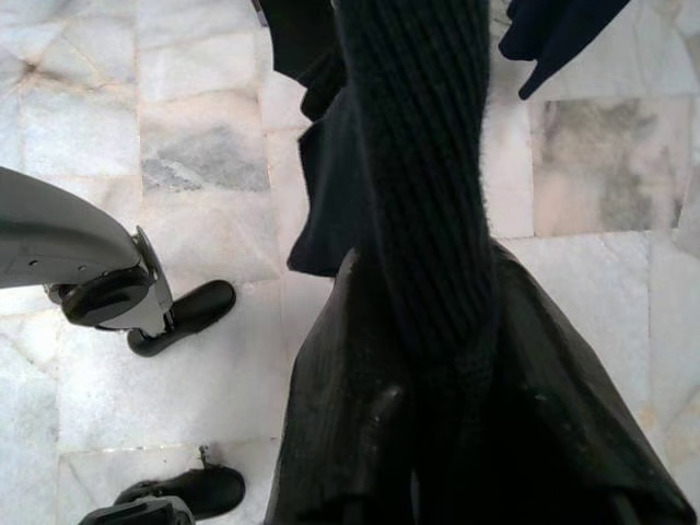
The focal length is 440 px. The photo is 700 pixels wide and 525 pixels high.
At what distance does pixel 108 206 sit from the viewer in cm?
82.7

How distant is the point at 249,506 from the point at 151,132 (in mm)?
714

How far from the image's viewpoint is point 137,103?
903 millimetres

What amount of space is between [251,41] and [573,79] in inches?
27.85

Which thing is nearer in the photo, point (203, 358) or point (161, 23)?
point (203, 358)

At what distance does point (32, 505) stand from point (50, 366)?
0.691 feet

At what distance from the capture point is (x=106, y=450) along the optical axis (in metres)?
0.705

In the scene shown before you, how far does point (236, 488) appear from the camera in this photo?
0.677 m

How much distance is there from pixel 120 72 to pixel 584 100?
0.988 metres

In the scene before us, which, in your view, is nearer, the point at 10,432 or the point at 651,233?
the point at 10,432

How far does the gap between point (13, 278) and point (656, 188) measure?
103.3 cm

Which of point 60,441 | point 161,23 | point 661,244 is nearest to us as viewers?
point 60,441

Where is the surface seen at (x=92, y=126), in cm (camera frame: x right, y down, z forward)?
(-52.5, -26.4, 88.1)

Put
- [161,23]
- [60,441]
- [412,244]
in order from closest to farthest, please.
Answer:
[412,244]
[60,441]
[161,23]

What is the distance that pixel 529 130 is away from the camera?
2.991 ft

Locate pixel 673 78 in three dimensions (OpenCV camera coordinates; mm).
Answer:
(693, -387, 951)

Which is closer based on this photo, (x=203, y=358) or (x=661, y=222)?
(x=203, y=358)

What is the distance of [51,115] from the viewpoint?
888 mm

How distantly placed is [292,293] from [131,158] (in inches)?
16.68

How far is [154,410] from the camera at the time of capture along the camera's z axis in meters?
0.720

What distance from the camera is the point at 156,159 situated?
0.861 m

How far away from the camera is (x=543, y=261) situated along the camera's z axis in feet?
2.729

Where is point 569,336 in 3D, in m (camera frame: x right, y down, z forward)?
(0.030, 0.011, 0.061)
